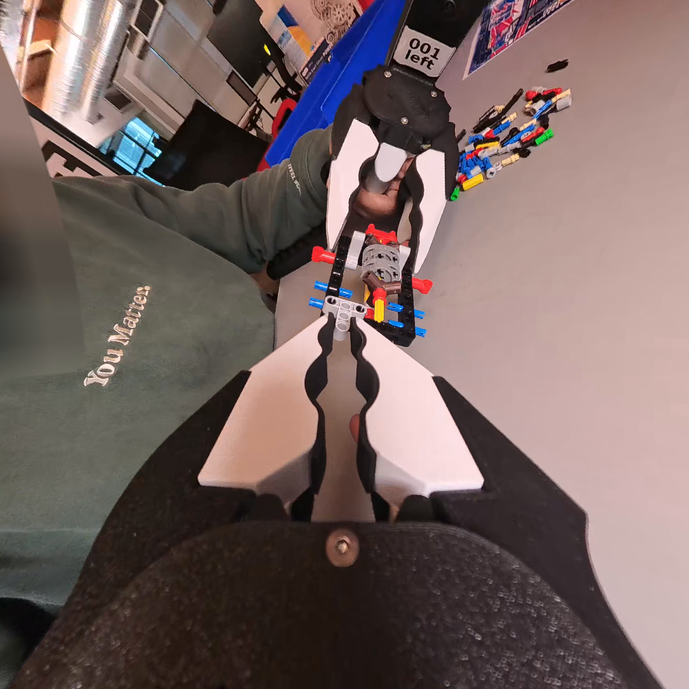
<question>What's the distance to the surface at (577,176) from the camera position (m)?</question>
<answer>0.200</answer>
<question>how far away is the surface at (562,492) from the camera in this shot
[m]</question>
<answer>0.130</answer>
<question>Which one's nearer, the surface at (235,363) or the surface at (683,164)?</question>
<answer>surface at (683,164)</answer>
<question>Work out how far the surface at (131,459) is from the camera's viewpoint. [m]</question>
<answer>0.245</answer>
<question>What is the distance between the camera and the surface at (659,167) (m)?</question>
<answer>0.167</answer>
